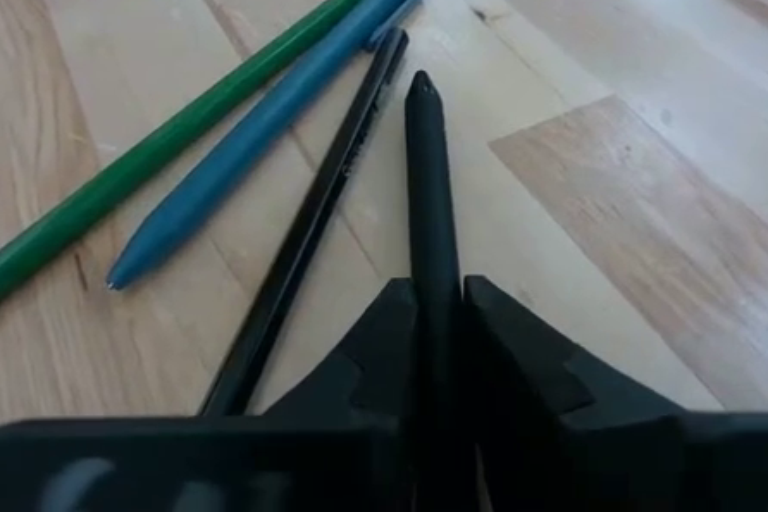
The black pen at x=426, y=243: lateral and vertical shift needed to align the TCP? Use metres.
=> left by 0.002, up by 0.011
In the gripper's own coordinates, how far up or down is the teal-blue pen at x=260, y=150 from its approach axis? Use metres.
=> up by 0.025
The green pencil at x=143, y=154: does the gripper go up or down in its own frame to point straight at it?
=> up
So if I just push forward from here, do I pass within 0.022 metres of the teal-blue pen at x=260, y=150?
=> no
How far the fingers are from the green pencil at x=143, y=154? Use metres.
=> 0.069
